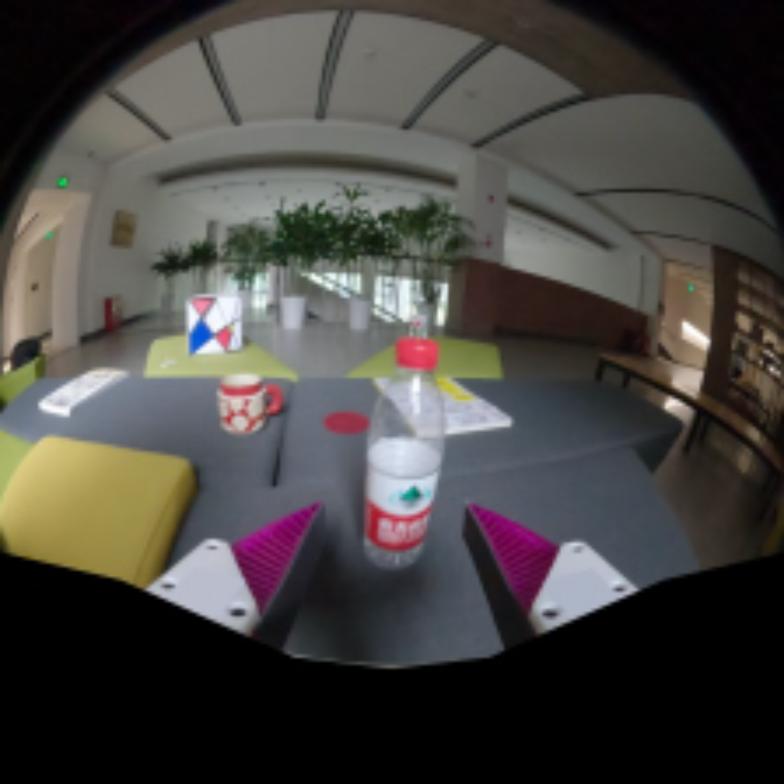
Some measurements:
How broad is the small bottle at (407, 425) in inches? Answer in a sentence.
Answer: The real width of the small bottle at (407, 425) is roughly 2.2 inches.
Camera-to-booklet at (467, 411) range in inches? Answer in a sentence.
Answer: The distance between the lens and the booklet at (467, 411) is 26.9 inches.
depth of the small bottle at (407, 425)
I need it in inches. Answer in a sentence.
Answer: The distance from the camera to the small bottle at (407, 425) comes out to 9.1 inches.
